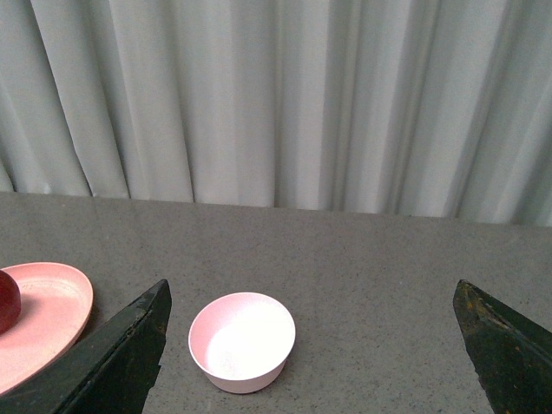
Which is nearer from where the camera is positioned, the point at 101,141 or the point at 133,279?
the point at 133,279

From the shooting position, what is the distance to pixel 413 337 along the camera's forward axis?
439 mm

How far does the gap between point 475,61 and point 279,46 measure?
1.063ft

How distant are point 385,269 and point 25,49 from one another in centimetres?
71.8

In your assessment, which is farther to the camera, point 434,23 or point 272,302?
point 434,23

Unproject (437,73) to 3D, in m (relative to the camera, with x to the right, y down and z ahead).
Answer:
(0.286, -0.237, 0.608)

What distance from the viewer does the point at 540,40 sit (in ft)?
1.811

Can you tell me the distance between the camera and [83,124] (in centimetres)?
64.9

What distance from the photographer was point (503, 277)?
21.28 inches

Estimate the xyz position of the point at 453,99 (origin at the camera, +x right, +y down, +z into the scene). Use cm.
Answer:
(31.2, -18.9, 60.4)

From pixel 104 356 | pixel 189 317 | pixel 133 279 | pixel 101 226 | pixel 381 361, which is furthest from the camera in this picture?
pixel 101 226

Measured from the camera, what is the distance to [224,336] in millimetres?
444

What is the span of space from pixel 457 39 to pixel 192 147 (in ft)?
1.682

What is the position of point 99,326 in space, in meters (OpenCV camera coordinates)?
(-0.236, 0.160, 0.457)

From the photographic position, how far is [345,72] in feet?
2.034

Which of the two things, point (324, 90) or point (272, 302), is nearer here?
point (272, 302)

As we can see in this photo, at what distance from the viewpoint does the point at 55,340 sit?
433 millimetres

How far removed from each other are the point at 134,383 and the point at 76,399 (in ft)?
0.067

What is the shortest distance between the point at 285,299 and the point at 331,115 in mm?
345

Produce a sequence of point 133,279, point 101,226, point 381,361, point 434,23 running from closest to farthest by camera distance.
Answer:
1. point 381,361
2. point 133,279
3. point 434,23
4. point 101,226

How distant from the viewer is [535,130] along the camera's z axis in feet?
1.961

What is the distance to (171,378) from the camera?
395mm

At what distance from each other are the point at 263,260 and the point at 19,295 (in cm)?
34.2
